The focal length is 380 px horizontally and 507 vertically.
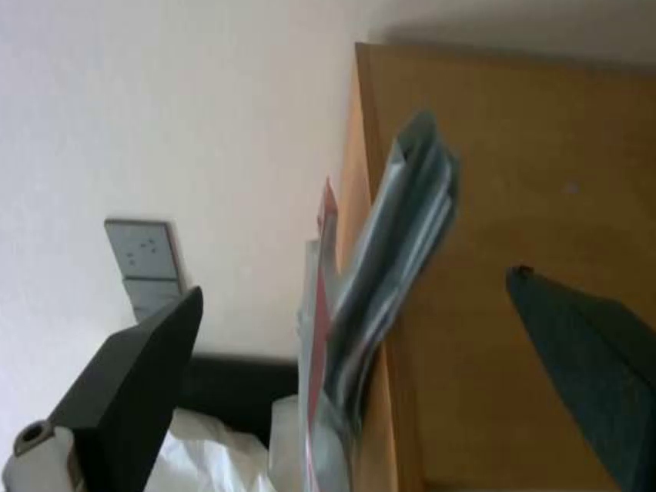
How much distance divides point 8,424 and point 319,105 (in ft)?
3.071

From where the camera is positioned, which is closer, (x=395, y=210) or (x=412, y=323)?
(x=395, y=210)

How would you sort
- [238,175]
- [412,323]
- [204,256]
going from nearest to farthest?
1. [412,323]
2. [238,175]
3. [204,256]

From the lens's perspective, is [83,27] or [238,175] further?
[238,175]

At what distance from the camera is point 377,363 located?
194 millimetres

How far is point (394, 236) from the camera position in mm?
156

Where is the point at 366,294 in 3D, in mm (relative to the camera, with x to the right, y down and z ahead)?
(18, 17, 173)

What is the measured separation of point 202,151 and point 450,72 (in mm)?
291

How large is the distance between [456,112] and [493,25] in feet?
0.363

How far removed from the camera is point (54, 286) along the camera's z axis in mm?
591

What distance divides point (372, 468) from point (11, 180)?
540mm

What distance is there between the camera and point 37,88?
408 millimetres

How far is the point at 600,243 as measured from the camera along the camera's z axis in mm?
251

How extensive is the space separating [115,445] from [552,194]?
11.63 inches

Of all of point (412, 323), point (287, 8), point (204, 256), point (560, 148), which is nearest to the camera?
point (412, 323)

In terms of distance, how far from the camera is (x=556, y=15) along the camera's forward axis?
1.217 feet

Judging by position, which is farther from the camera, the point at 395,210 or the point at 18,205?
the point at 18,205

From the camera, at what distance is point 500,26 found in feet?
1.235

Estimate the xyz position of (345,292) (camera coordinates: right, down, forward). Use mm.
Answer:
(8, 16, 177)

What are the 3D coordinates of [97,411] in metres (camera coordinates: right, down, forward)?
(-0.046, 0.025, 0.074)

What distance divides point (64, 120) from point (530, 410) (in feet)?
1.661

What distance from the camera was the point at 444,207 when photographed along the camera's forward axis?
14.6cm

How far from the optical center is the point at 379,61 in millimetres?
361
